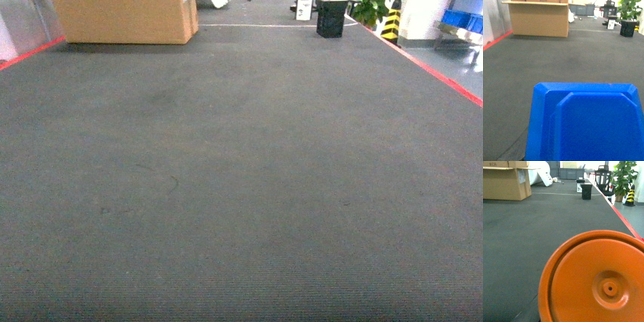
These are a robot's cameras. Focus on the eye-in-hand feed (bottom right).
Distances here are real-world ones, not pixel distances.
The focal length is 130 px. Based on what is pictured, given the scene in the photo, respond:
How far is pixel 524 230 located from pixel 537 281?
1.191ft

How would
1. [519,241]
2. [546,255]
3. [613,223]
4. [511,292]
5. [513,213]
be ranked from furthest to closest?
[513,213] → [613,223] → [519,241] → [546,255] → [511,292]

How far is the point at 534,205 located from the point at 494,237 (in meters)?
0.532

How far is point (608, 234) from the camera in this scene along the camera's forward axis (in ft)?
0.228

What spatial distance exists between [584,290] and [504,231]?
0.675m

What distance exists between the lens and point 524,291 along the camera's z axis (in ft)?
1.183

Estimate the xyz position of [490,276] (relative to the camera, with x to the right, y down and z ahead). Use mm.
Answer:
(-212, 104, 408)

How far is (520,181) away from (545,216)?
1.713 feet

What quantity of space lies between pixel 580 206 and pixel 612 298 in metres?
1.061

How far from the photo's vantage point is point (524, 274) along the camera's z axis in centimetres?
41.2

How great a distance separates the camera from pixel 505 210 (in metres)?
0.961

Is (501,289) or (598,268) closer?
(598,268)

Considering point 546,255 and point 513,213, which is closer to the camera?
point 546,255

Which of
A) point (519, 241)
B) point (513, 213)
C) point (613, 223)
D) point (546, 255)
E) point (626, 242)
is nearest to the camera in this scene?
point (626, 242)

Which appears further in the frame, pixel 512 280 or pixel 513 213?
pixel 513 213

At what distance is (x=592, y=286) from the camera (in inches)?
2.74

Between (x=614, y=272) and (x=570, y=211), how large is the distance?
3.021 feet

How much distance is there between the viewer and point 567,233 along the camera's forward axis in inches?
25.94

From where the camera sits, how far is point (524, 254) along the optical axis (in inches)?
19.66

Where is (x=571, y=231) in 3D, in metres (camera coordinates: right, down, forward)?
(0.042, -0.047, 0.671)

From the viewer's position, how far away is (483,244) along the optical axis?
572 mm

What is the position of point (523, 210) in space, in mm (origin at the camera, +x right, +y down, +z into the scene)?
(-271, -213, 964)

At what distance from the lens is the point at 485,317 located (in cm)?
31.0
